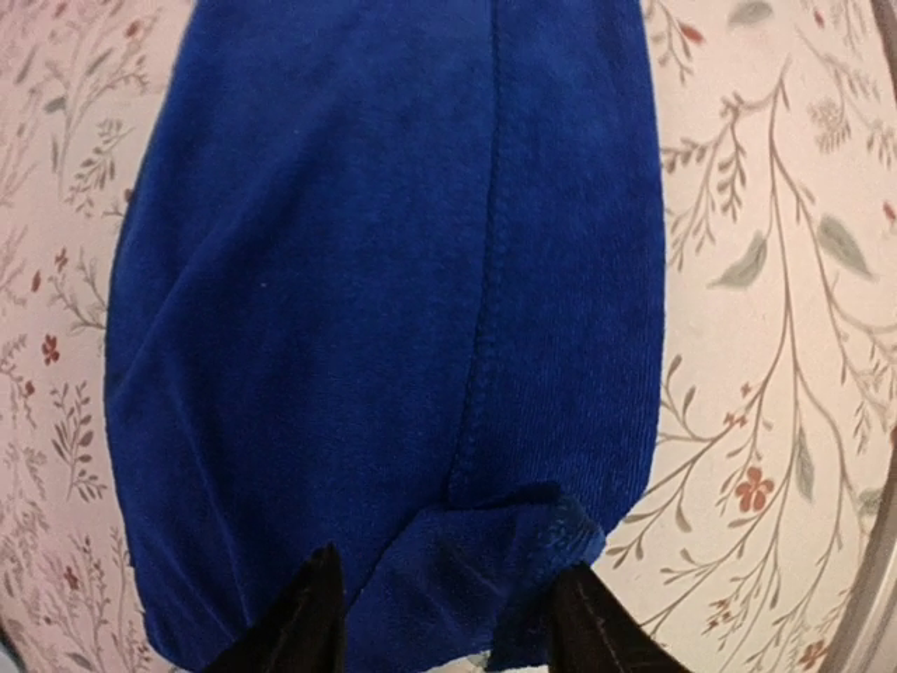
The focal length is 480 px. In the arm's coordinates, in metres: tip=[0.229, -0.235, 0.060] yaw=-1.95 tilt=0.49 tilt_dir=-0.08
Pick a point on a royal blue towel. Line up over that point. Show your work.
Royal blue towel: pixel (387, 300)
Where the gripper would land: (471, 499)
Gap right in the image ≈ -0.028 m
Gap up in the image ≈ 0.063 m
Image right, in the arm's axes = (cos(yaw), sin(yaw)) = (cos(-1.95), sin(-1.95)) = (-0.370, -0.929)
Image up, in the arm's axes = (-sin(yaw), cos(yaw)) = (0.929, -0.370)
Move = gap right × image right + gap up × image up = -0.028 × (-0.370, -0.929) + 0.063 × (0.929, -0.370) = (0.069, 0.003) m
New position = tip + move = (0.229, -0.235) + (0.069, 0.003) = (0.298, -0.232) m
Distance to move = √(0.069² + 0.003²) = 0.069 m
Lined up to begin with (within 0.02 m)? 0.069 ≥ 0.02, so no
